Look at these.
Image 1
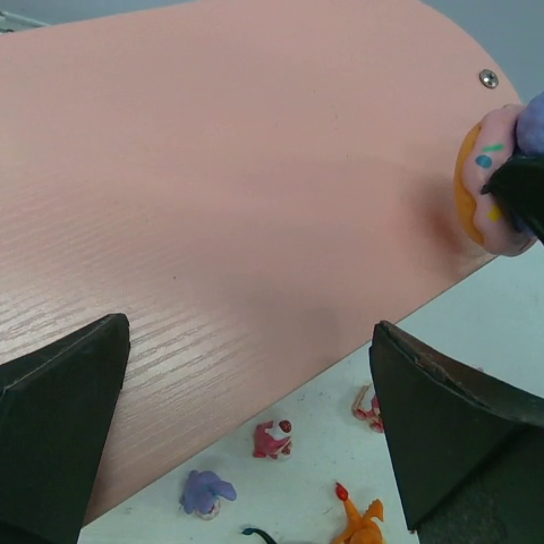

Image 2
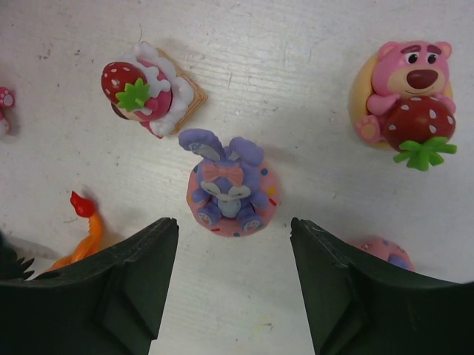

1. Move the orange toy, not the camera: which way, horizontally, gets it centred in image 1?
left
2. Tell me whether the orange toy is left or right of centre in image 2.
left
